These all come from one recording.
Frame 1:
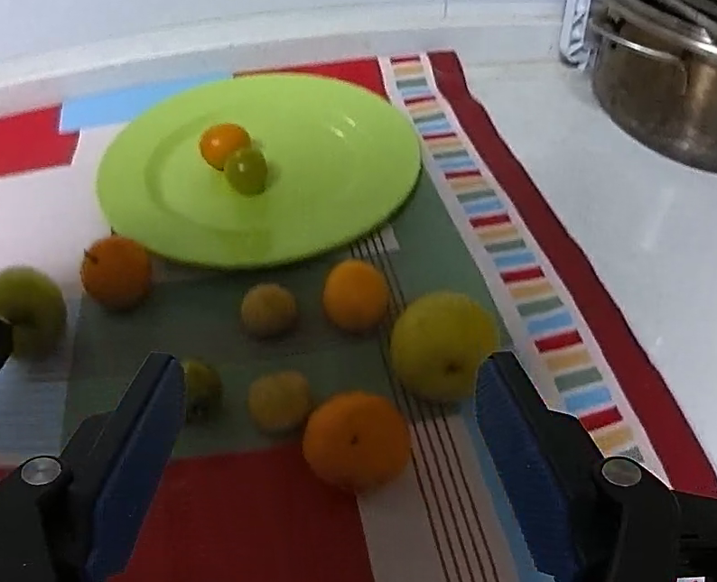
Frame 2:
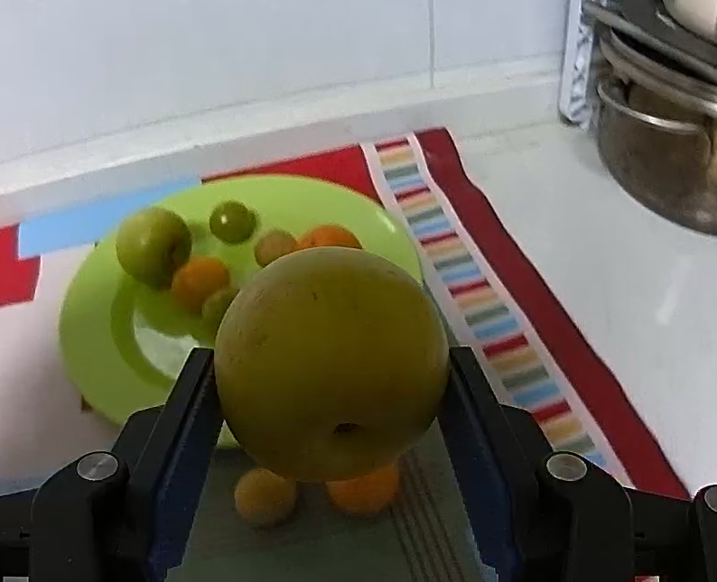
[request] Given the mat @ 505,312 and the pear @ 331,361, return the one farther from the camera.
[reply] the mat
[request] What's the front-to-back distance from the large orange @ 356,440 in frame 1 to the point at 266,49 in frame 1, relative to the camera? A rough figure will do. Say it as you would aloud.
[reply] two hundred thirty-three millimetres
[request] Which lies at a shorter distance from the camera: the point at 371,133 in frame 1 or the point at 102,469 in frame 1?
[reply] the point at 102,469 in frame 1
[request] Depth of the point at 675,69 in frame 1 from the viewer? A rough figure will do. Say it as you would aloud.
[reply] three hundred forty-one millimetres
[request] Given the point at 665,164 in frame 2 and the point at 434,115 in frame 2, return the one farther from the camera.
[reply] the point at 434,115 in frame 2
